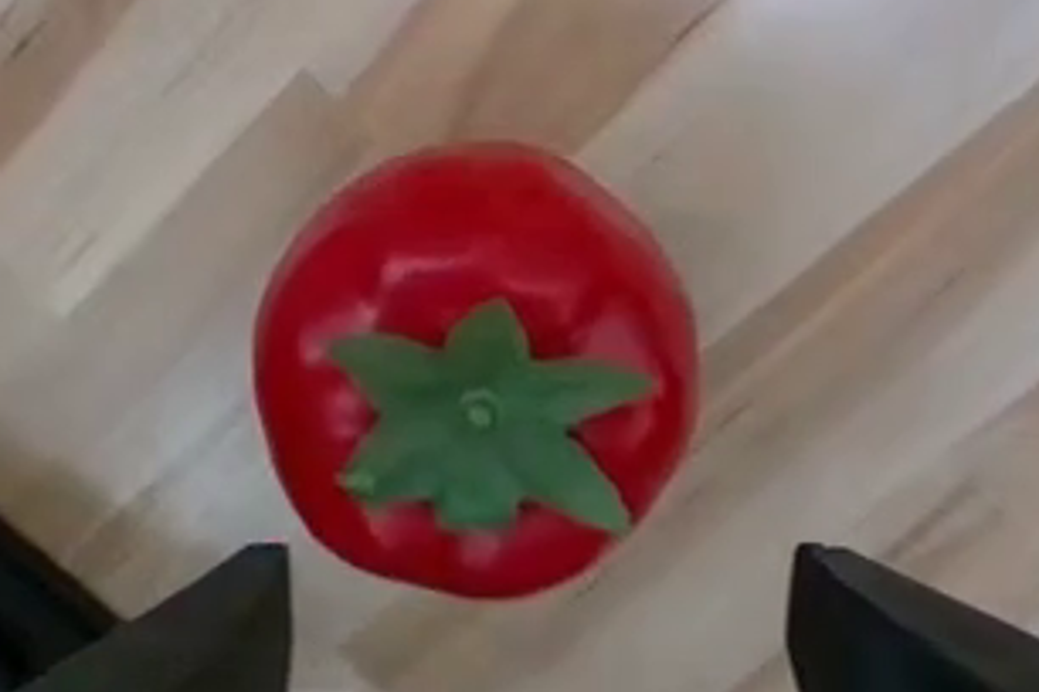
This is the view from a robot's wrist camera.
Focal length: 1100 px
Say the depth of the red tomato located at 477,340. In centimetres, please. 14.4 cm
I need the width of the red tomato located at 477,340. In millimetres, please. 63 mm
